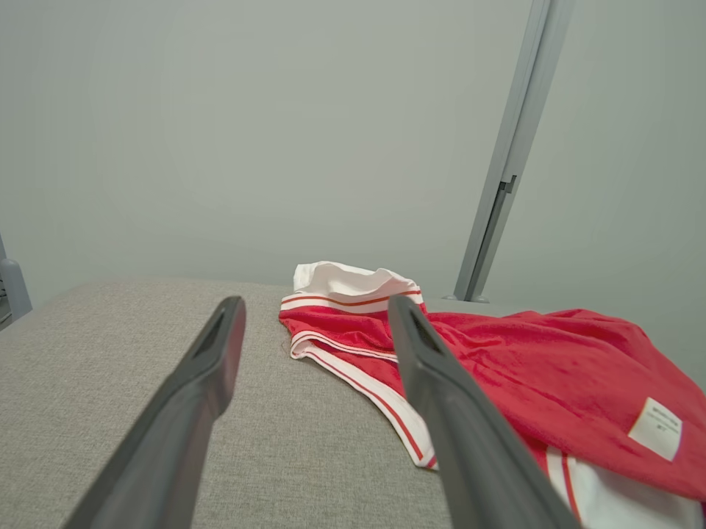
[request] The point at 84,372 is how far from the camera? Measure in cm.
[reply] 28.4 cm
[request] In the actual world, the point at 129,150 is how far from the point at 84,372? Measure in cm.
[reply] 48.3 cm
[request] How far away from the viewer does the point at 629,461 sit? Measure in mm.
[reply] 235 mm
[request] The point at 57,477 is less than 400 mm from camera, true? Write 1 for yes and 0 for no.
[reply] 1
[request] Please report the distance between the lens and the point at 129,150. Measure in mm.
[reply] 620 mm
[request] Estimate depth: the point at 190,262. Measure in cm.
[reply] 72.5 cm
